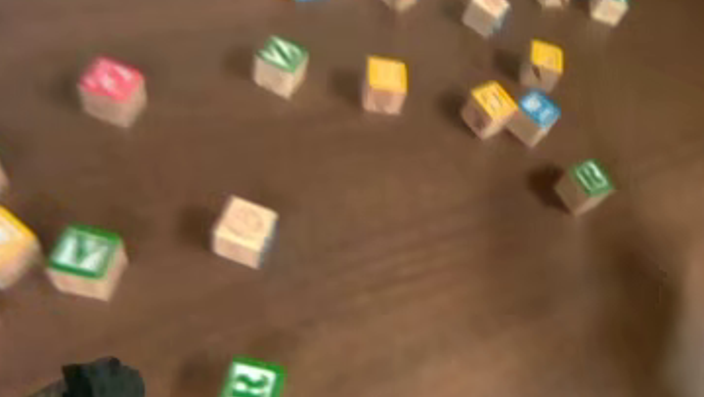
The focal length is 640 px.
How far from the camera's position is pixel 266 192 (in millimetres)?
475

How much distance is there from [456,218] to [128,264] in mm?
231

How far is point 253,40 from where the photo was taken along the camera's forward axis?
549mm

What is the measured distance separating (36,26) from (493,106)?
1.177ft

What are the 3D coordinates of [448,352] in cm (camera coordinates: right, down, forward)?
(6.7, 10.6, 43.6)

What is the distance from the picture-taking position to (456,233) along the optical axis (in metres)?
0.485

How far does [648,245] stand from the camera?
0.511 meters

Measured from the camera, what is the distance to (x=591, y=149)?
0.554m

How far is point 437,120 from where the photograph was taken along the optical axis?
0.539m

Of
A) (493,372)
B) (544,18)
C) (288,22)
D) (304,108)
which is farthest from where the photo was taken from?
(544,18)

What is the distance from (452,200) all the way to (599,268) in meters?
0.131

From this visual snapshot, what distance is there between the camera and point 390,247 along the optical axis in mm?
469

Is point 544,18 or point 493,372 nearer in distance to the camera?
point 493,372

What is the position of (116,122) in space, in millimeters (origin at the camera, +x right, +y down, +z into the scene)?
(-165, -55, 481)

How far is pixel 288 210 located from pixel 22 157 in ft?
0.578

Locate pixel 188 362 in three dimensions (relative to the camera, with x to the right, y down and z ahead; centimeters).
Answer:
(-9.6, 9.8, 40.7)

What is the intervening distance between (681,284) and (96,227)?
44.2 cm

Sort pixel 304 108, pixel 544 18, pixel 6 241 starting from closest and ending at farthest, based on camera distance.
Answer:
1. pixel 6 241
2. pixel 304 108
3. pixel 544 18

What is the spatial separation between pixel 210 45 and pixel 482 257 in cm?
27.9

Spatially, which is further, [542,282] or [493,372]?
[542,282]

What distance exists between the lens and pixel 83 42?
516 millimetres

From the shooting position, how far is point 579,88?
1.947 feet

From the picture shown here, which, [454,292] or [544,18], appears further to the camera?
[544,18]
